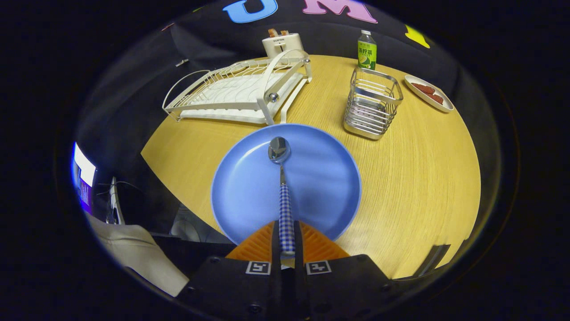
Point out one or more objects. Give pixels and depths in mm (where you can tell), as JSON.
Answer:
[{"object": "white toaster", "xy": [281, 43]}, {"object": "small oval dish", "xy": [428, 93]}, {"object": "round wooden table", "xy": [423, 178]}, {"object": "white dish rack", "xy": [232, 91], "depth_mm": 363}, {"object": "spoon", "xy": [283, 187], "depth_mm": 170}, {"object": "blue plate", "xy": [249, 187], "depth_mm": 197}]

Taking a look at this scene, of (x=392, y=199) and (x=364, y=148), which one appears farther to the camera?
(x=364, y=148)

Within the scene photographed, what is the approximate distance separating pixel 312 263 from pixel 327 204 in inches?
4.23

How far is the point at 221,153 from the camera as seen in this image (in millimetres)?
255

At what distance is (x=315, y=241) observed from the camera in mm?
98

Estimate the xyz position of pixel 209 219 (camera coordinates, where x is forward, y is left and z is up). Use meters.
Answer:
(0.193, 0.126, -0.096)

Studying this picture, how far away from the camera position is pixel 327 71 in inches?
14.16

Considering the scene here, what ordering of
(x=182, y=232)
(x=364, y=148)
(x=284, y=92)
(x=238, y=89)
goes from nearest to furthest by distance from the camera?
(x=364, y=148)
(x=284, y=92)
(x=238, y=89)
(x=182, y=232)

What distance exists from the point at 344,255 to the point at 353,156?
0.534 ft

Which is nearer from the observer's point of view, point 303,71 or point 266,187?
point 266,187

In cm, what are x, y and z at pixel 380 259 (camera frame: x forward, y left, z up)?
(11.7, -11.4, -13.3)

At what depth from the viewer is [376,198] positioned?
164 millimetres

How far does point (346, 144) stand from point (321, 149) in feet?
0.16

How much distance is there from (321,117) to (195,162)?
0.896 feet

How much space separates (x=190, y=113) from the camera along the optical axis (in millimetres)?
335

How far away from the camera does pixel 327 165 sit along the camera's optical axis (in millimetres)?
186

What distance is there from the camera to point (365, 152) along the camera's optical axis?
0.20m

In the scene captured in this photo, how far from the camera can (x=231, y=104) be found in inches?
7.84
